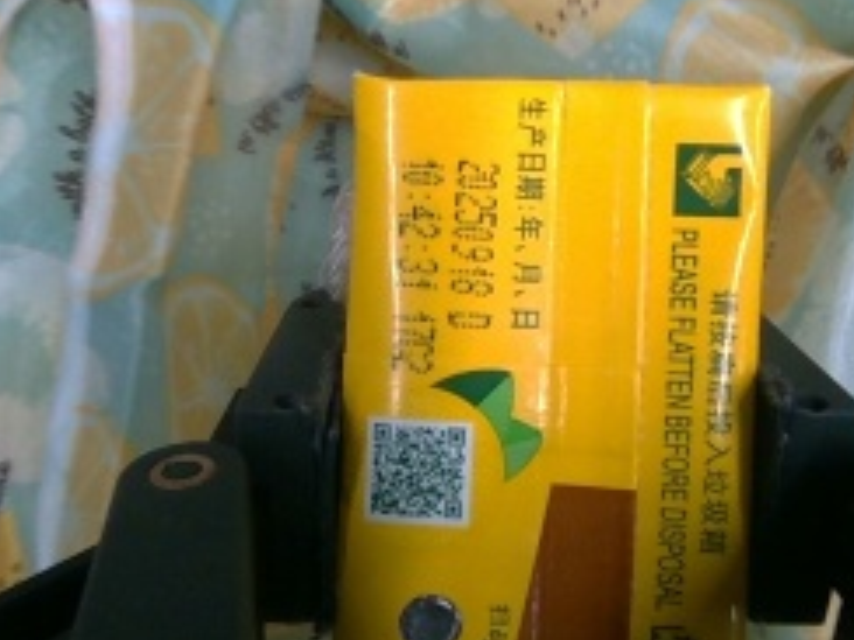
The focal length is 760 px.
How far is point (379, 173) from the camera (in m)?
0.078
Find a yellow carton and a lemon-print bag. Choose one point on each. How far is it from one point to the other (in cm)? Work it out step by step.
Yellow carton: at (565, 197), depth ≈ 7.7 cm
Lemon-print bag: at (176, 5), depth ≈ 12.8 cm
Gap across the image ≈ 7.0 cm
Depth gap = 12.8 - 7.7 = 5.1 cm
Total distance = sqrt(gap across the image^2 + depth gap^2) = sqrt(7.0^2 + 5.1^2) = 8.7 cm
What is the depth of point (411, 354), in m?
0.078
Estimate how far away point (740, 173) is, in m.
0.076
